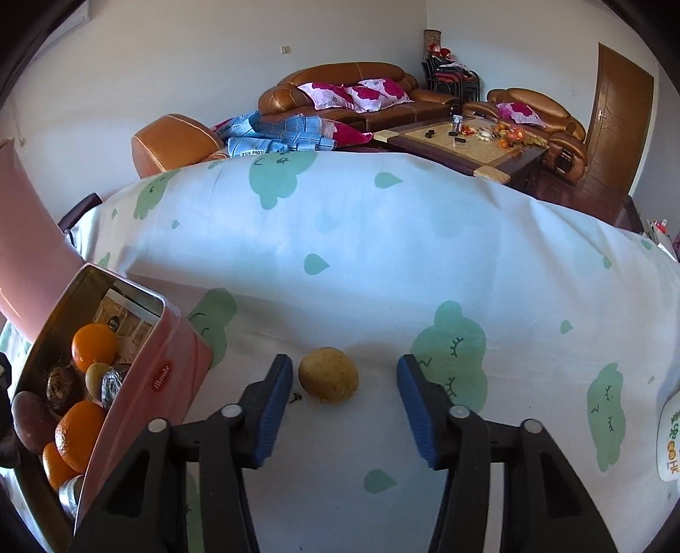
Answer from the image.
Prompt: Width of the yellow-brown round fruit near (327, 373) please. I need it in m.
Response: I'd say 0.026 m.

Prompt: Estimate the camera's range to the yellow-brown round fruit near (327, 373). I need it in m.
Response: It's 0.104 m away.

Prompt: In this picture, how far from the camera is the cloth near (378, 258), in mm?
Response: Roughly 131 mm from the viewpoint.

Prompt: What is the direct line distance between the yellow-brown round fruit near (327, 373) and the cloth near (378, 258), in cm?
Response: Around 6.2 cm, point to point.

